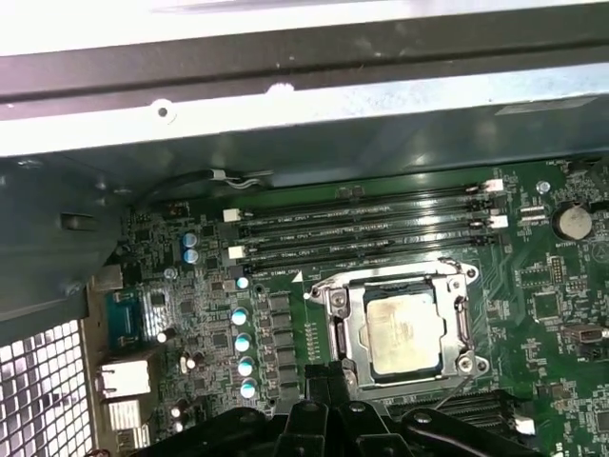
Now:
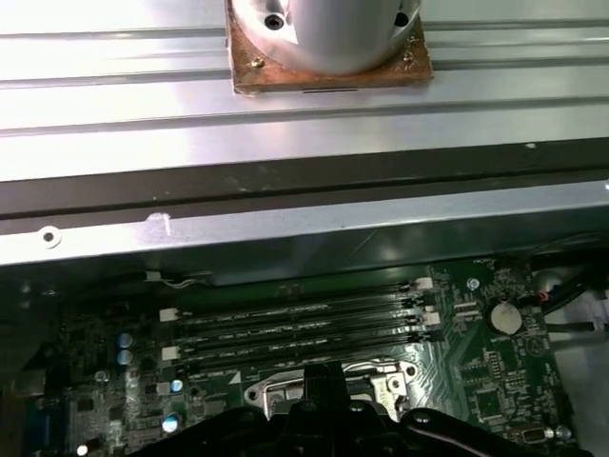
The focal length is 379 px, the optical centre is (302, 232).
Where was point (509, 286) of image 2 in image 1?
[582, 190]
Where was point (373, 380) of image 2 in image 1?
[434, 280]
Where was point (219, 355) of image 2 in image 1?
[281, 255]
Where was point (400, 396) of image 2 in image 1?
[459, 296]
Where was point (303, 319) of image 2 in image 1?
[364, 221]
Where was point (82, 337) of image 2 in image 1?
[147, 237]
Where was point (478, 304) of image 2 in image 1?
[545, 208]
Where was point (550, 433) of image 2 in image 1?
[607, 334]
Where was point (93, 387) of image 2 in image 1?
[163, 283]
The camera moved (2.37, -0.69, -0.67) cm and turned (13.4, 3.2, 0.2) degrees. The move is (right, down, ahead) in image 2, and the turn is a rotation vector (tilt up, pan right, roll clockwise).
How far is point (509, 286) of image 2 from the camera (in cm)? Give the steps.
In image 1: (582, 190)
Lens distortion: small
Without the rotation = (582, 190) rotated by (-13.4, -3.2, -0.2) degrees = (551, 278)
Shift in x = 551 - 509 = 42 px
Pixels from centre = 551 - 302 = 249 px
Depth = (focal length · move right - pixels from centre · move ahead) / shift = (379 · 2.37 - 249 · (-0.67)) / 42 = (898.23 - (-166.83)) / 42 = 1065.06 / 42 = 25.4 cm
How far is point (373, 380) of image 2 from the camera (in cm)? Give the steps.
In image 1: (434, 280)
Lens distortion: small
Without the rotation = (434, 280) rotated by (-13.4, -3.2, -0.2) degrees = (418, 372)
Shift in x = 418 - 373 = 45 px
Pixels from centre = 418 - 302 = 116 px
Depth = (focal length · move right - pixels from centre · move ahead) / shift = (379 · 2.37 - 116 · (-0.67)) / 45 = (898.23 - (-77.72)) / 45 = 975.95 / 45 = 21.7 cm
